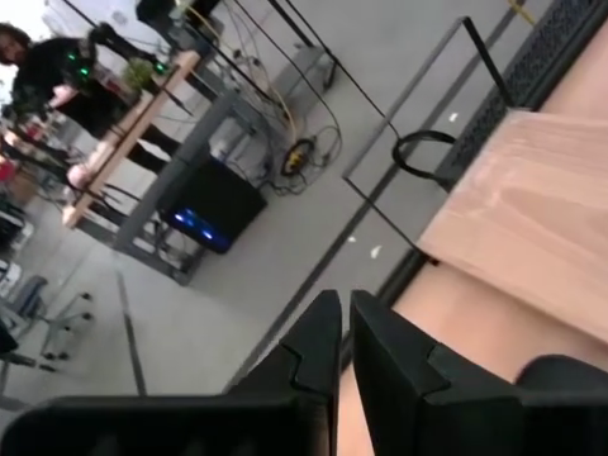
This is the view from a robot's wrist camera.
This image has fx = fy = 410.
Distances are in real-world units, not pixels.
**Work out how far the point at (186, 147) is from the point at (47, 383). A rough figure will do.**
2.6 metres

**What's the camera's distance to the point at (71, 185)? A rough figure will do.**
2.4 metres

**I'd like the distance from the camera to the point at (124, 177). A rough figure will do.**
3.1 metres

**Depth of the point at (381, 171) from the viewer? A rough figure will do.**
2.1 metres

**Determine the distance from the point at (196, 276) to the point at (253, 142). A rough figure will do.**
1.1 metres

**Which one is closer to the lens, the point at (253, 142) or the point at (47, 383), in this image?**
The point at (253, 142)

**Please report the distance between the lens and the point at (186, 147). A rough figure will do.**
2.6 metres

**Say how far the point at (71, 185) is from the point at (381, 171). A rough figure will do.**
1.8 metres

